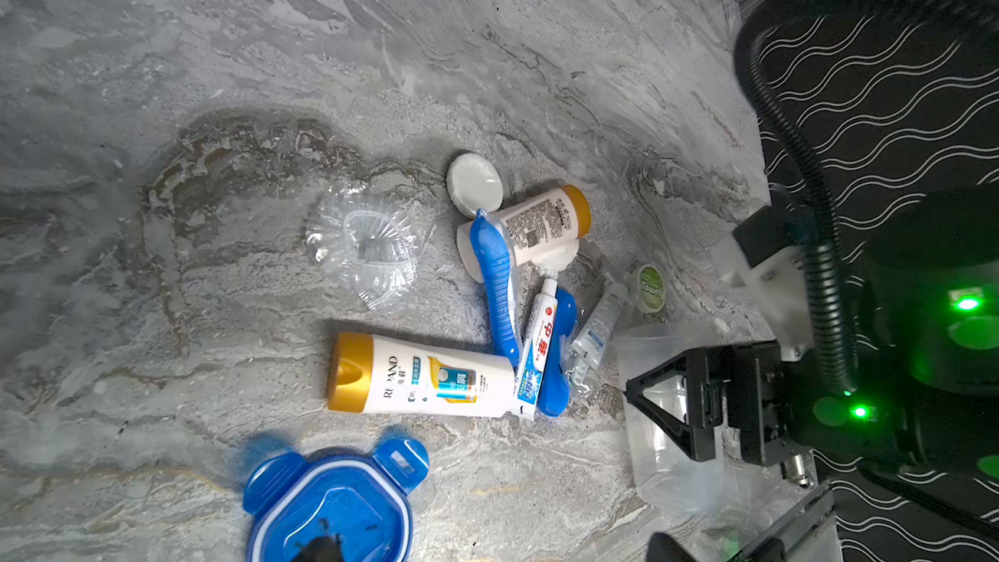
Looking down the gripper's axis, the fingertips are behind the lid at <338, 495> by 100 millimetres.
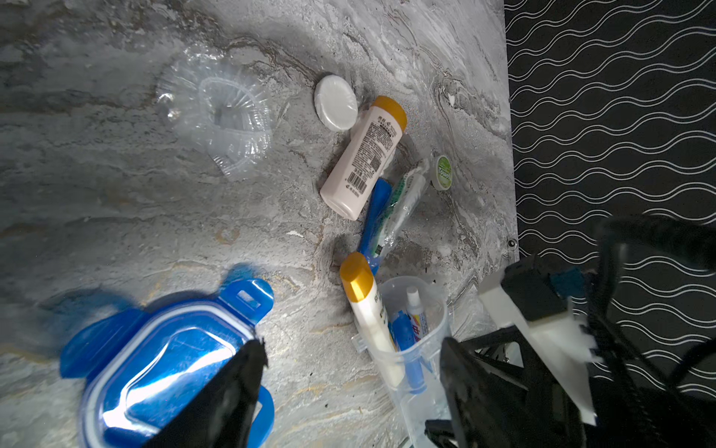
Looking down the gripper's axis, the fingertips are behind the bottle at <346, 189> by 144 millimetres.
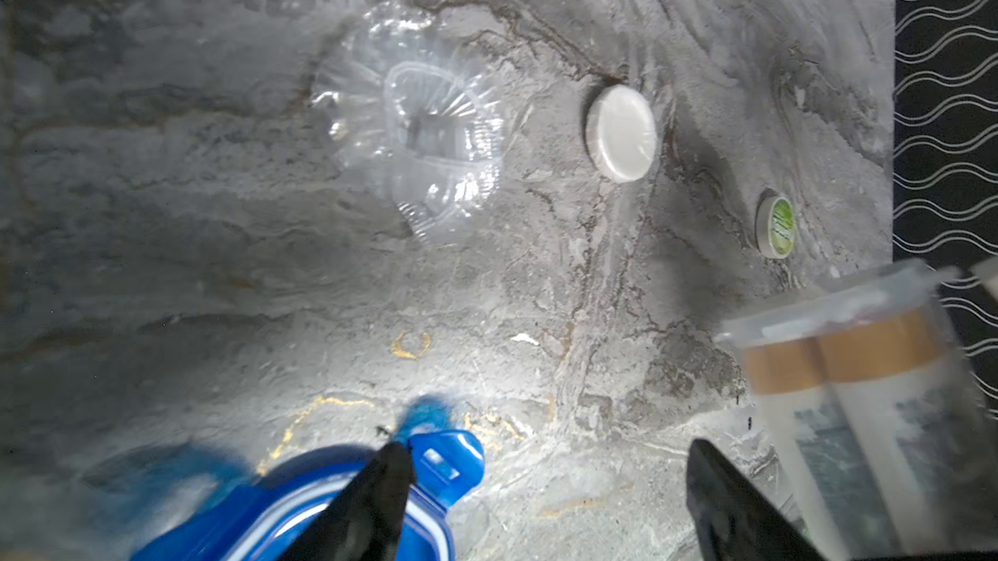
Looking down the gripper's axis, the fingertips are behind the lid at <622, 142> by 132 millimetres.
